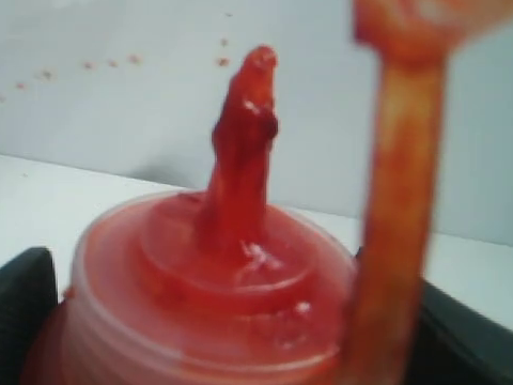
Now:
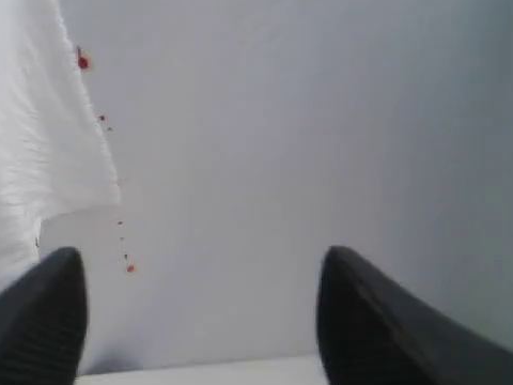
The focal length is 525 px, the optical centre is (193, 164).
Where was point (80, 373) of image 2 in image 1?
[123, 171]
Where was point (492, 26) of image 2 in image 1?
out of view
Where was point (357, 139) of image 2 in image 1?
out of view
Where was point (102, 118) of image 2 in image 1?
out of view
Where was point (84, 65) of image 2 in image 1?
out of view
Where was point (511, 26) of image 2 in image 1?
out of view
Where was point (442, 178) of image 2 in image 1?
out of view
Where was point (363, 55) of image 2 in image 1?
out of view
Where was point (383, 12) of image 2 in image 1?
out of view
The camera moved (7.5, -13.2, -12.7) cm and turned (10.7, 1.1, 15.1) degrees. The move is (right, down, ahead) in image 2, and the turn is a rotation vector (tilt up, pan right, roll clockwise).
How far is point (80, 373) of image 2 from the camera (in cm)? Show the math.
Match in image 1: (123, 171)
Lens distortion: small
Corrected for the turn = (123, 171) rotated by (-10.7, -1.1, -15.1) degrees = (128, 290)
Parallax in y = 290 - 373 = -83 px
Pixels from centre = 290 - 164 = 126 px
Depth = (focal length * move down - pixels from centre * move ahead) / parallax = (525 * (-13.2) - 126 * (-12.7)) / (-83) = (-6930 - (-1600.2)) / (-83) = -5329.8 / (-83) = 64.2 cm
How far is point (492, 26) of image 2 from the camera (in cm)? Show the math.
Match in image 1: out of view, so can't triangulate
Depth by eye ~ 49.9 cm
